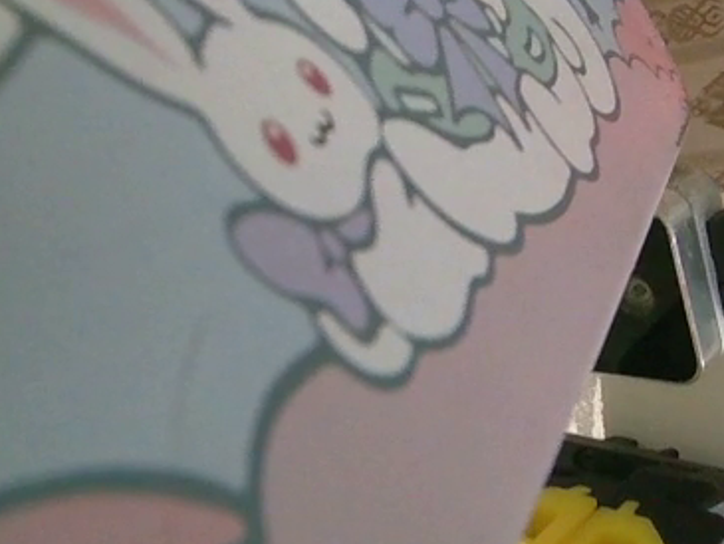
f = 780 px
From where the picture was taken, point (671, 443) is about 18.2cm away.
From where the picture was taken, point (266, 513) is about 4.8cm away.
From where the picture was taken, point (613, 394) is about 18.6cm away.
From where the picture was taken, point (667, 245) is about 15.3cm away.
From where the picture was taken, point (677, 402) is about 17.8cm away.
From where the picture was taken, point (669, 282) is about 15.7cm away.
